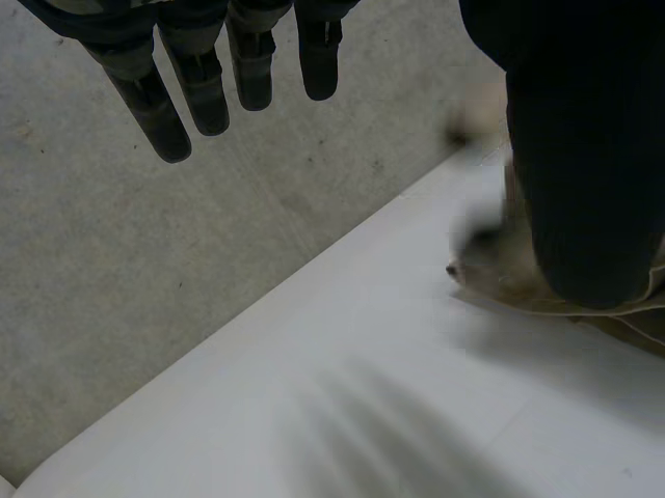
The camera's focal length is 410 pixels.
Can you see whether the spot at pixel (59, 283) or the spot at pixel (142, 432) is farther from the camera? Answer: the spot at pixel (59, 283)
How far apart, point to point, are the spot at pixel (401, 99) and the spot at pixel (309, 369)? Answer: 23.4 inches
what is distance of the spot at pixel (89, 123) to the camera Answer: 23.8 inches
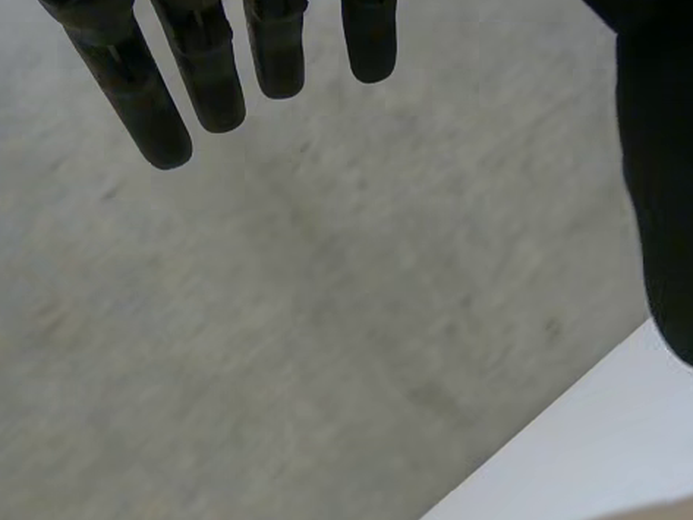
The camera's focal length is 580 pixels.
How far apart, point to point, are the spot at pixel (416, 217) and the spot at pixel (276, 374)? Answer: 9.8 inches
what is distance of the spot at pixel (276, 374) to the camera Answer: 25.0 inches
